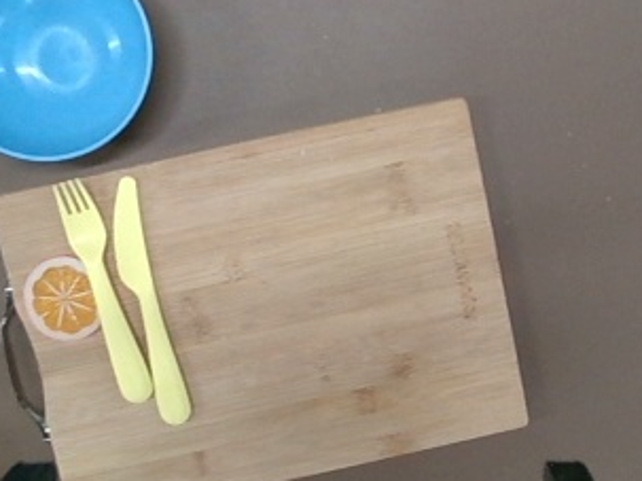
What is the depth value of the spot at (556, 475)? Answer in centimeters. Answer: It's about 14.6 cm away.
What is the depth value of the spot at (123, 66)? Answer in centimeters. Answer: It's about 53.3 cm away.
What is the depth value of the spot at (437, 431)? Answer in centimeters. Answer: It's about 58.7 cm away.
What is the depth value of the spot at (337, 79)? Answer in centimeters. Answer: It's about 55.8 cm away.
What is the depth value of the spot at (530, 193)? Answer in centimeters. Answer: It's about 57.3 cm away.
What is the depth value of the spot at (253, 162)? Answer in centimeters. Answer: It's about 55.4 cm away.
